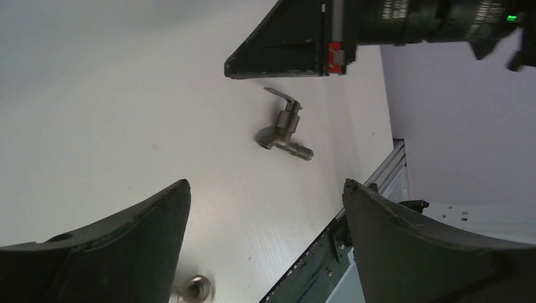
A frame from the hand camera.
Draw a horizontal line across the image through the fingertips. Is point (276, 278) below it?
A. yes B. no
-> A. yes
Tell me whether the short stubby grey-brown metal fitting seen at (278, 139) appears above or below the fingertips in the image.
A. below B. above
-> B. above
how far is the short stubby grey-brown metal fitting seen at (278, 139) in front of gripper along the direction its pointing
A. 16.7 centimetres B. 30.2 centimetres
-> A. 16.7 centimetres
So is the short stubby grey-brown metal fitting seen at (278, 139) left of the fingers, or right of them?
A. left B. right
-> B. right
